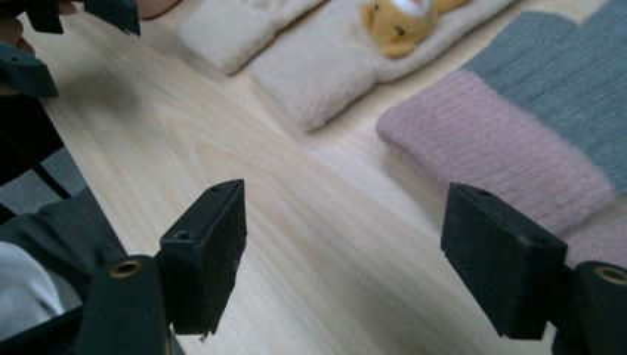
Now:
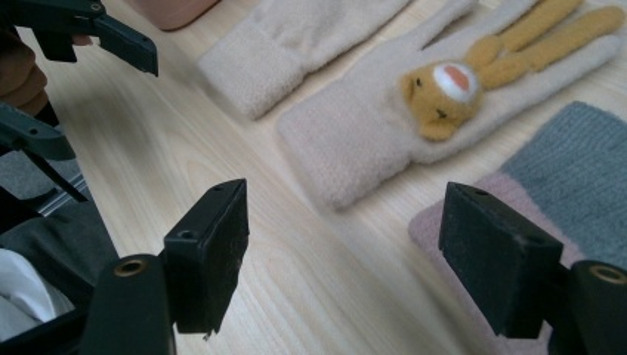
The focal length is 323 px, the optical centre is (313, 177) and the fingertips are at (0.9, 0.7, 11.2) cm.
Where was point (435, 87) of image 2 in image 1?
[391, 6]
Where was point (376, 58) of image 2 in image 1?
[339, 4]
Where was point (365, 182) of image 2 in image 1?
[334, 99]
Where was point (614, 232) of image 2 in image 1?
[567, 102]
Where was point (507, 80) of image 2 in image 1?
[459, 2]
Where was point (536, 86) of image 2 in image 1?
[486, 2]
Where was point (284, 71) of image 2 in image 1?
[256, 26]
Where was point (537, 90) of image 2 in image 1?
[488, 5]
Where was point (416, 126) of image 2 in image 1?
[378, 50]
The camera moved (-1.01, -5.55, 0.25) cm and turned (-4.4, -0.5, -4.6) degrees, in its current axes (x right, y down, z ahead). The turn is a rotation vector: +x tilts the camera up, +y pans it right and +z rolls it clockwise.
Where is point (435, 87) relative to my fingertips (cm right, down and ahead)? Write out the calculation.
In image 1: (391, 6)
Lens distortion: small
Corrected for the turn = (391, 6) rotated by (4.4, 0.5, 4.6) degrees = (413, -20)
Shift in y = -20 - 87 = -107 px
Pixels from centre = -20 - 177 = -197 px
Depth = (focal length × move down - pixels from centre × move ahead) / shift = (323 × (-5.55) - (-197) × 0.25) / (-107) = (-1792.65 - (-49.25)) / (-107) = -1743.4 / (-107) = 16.3 cm
Right of the camera = (x - centre x) × depth / focal length = (435 - 313) × 16.3 / 323 = 6.2 cm
Down from the camera = (y - centre y) × depth / focal length = (87 - 177) × 16.3 / 323 = -4.5 cm
From the fingertips = (right, down, depth) - fingertips = (6.2, -4.5, 16.3) - (0.9, 0.7, 11.2) = (5.3, -5.2, 5.1) cm
Between the fingers? no
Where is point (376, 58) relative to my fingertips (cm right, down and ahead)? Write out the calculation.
In image 1: (339, 4)
Lens distortion: small
Corrected for the turn = (339, 4) rotated by (4.4, 0.5, 4.6) degrees = (359, -27)
Shift in y = -27 - 58 = -85 px
Pixels from centre = -27 - 177 = -204 px
Depth = (focal length × move down - pixels from centre × move ahead) / shift = (323 × (-5.55) - (-204) × 0.25) / (-85) = (-1792.65 - (-51)) / (-85) = -1741.65 / (-85) = 20.5 cm
Right of the camera = (x - centre x) × depth / focal length = (376 - 313) × 20.5 / 323 = 4.0 cm
Down from the camera = (y - centre y) × depth / focal length = (58 - 177) × 20.5 / 323 = -7.6 cm
From the fingertips = (right, down, depth) - fingertips = (4.0, -7.6, 20.5) - (0.9, 0.7, 11.2) = (3.1, -8.3, 9.3) cm
Between the fingers? no
